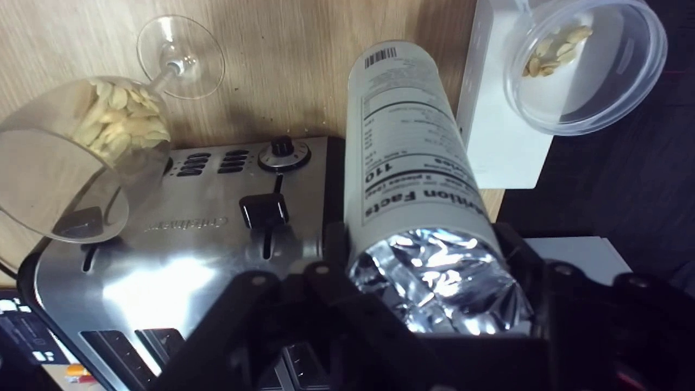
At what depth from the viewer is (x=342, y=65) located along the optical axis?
0.381m

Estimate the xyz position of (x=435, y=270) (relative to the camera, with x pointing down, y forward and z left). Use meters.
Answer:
(0.026, 0.141, -0.031)

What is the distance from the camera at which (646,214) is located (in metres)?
1.521

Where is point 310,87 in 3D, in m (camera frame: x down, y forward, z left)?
(-0.109, 0.396, 0.037)

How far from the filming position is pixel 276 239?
0.300m

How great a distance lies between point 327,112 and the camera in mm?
411

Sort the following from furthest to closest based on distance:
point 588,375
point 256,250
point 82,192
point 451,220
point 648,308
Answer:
point 256,250 > point 82,192 > point 451,220 > point 648,308 > point 588,375

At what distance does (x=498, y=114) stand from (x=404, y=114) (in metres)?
0.196

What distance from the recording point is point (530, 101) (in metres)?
0.317

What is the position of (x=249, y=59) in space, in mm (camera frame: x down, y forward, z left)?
(-131, 378, 93)

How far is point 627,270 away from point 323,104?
1.510 metres

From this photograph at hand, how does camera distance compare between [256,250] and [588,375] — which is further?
[256,250]

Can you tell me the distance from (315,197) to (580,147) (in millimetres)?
1303

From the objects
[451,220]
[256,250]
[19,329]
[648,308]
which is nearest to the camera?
[648,308]

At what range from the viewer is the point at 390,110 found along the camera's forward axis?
0.188 meters

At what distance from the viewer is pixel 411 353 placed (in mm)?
79

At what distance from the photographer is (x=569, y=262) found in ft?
4.825

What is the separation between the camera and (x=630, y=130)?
1300mm

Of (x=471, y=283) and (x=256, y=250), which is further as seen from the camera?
(x=256, y=250)

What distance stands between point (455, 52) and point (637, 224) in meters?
1.584

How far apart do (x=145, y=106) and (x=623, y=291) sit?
10.73 inches

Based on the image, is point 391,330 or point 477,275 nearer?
point 391,330

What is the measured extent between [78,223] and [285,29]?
23.4 centimetres
